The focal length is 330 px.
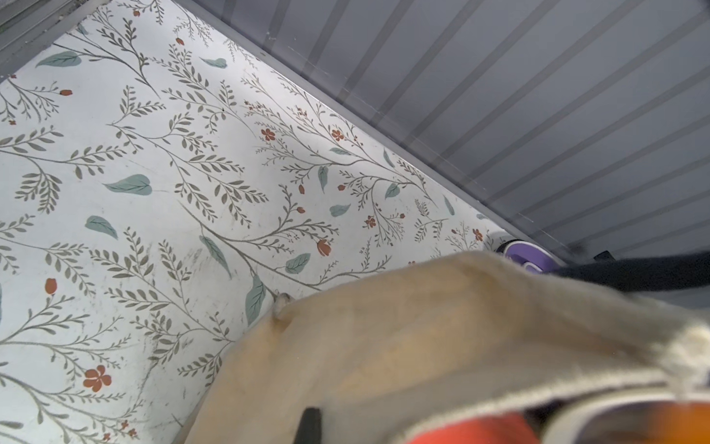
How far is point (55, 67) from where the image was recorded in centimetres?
25.0

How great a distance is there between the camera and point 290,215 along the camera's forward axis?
32.3cm

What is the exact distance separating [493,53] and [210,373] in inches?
16.24

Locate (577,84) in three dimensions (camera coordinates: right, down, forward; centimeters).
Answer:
(24.6, -14.2, 40.4)

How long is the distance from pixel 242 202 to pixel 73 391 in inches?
6.99

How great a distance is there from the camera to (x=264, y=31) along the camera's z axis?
412 millimetres

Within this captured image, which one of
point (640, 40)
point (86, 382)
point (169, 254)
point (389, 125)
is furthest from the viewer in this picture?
point (389, 125)

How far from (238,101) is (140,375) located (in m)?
0.259

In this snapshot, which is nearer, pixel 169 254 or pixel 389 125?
pixel 169 254

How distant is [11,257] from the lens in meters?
0.187

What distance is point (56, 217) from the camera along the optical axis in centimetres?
20.9

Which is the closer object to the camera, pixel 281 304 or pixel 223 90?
pixel 281 304

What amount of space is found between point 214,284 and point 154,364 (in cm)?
6.8

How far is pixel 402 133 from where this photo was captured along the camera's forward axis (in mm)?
485

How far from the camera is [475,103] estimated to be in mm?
438

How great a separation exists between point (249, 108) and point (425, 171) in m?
0.261

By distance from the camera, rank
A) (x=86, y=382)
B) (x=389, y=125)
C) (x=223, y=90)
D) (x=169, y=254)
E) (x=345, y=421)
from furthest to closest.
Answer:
(x=389, y=125), (x=223, y=90), (x=169, y=254), (x=86, y=382), (x=345, y=421)

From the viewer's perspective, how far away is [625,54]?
1.231 feet

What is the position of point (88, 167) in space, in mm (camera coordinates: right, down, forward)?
(-206, -39, 234)

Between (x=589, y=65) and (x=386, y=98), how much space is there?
21.8 cm

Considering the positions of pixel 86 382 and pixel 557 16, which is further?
pixel 557 16

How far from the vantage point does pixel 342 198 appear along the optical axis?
0.371m

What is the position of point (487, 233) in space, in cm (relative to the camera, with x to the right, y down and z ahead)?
(19.0, 1.7, 50.5)
